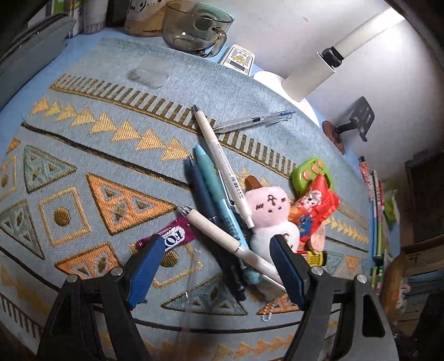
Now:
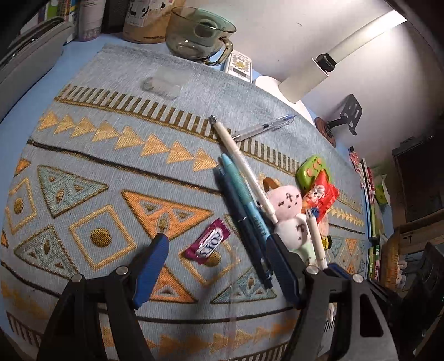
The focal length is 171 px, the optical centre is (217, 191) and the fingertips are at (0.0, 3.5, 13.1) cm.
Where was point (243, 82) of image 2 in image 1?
[237, 74]
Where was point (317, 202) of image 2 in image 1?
[310, 209]
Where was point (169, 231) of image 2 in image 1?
[124, 220]
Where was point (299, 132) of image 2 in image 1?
[298, 130]
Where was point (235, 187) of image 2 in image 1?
[206, 181]
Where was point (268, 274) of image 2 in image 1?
[240, 284]
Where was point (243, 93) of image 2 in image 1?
[236, 85]
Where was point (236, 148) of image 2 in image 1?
[213, 138]
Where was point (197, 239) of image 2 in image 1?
[153, 234]
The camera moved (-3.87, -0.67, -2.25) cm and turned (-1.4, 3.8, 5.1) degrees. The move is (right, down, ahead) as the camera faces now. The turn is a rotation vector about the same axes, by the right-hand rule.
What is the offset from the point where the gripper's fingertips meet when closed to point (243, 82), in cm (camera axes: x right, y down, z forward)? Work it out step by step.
In image 1: (237, 74)
Lens distortion: too large to triangulate
Depth by eye ≈ 21.8 cm
Right of the camera ≈ 3.8 cm
Down from the camera ≈ -16.3 cm
Offset = (right, down, depth) - fingertips = (3.8, -16.3, 21.8) - (0.0, 3.5, 13.1) = (3.8, -19.8, 8.7) cm
Would closing now pinch that exact spot? no
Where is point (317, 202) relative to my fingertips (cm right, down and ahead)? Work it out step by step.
In image 1: (310, 209)
Lens distortion: too large to triangulate
Depth by eye ≈ 19.6 cm
Right of the camera ≈ 13.0 cm
Down from the camera ≈ 1.4 cm
Offset = (right, down, depth) - fingertips = (13.0, 1.4, 19.6) - (0.0, 3.5, 13.1) = (13.0, -2.1, 6.5) cm
Would closing now pinch that exact spot? no
